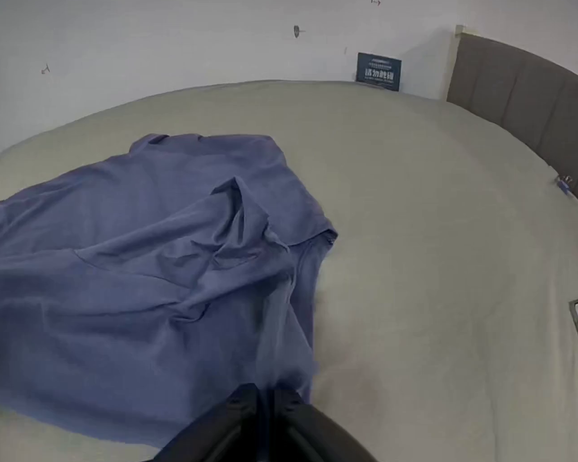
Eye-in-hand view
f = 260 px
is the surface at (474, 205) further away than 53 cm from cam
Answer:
No.
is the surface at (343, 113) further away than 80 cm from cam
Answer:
No.
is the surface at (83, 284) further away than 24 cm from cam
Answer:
No.
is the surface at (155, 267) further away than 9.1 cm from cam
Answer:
Yes.
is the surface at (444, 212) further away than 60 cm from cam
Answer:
No.
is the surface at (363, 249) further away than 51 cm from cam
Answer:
No.
